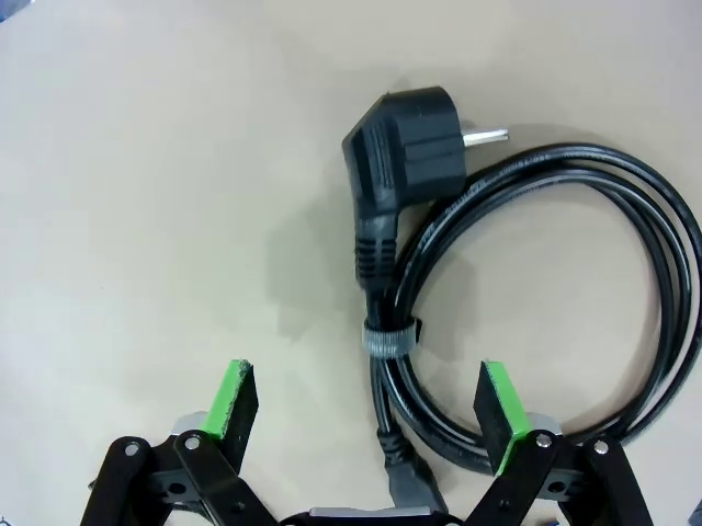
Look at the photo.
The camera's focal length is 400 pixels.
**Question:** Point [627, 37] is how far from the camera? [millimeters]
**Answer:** Depth: 114 millimeters.

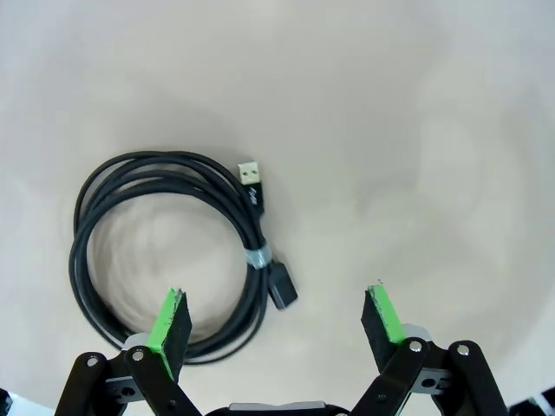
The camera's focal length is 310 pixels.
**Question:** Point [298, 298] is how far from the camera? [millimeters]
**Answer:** Depth: 225 millimeters.

